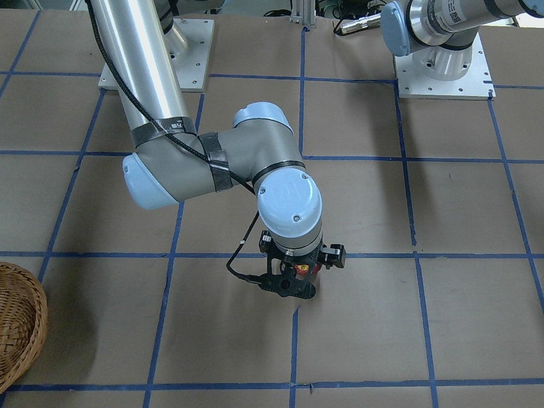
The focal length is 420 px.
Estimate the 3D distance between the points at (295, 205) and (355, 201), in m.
0.435
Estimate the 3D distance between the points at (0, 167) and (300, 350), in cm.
76.3
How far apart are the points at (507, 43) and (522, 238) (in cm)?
61.4
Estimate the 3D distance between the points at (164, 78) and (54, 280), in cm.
51.8
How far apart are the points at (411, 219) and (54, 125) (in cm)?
84.7
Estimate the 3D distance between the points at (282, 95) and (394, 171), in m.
0.342
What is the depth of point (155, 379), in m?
0.729
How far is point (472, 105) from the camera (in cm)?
107.8
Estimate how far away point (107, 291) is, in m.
0.799
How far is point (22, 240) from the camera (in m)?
0.838
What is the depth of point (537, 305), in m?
0.827
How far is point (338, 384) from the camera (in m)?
0.739
